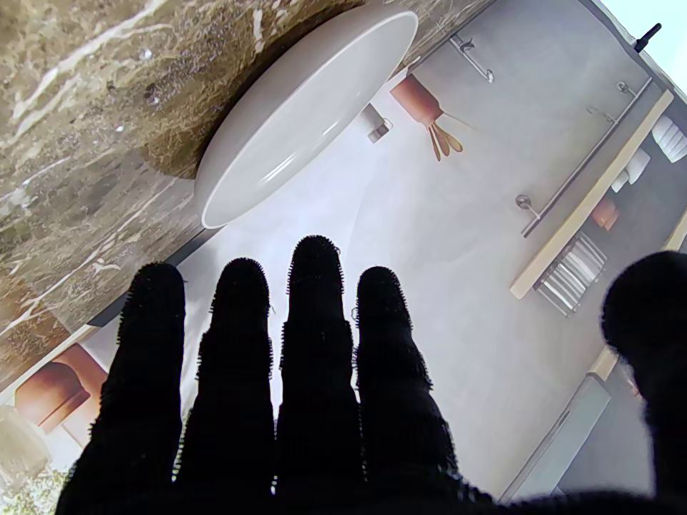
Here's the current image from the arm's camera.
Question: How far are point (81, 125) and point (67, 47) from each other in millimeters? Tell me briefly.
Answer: Around 47mm.

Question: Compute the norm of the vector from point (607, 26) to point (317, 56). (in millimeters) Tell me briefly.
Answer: Best guess: 1049mm.

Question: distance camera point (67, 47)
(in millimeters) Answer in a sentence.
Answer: That's 133mm.

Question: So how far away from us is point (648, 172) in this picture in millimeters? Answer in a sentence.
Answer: That's 883mm.

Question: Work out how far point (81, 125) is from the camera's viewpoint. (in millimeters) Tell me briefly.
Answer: About 172mm.

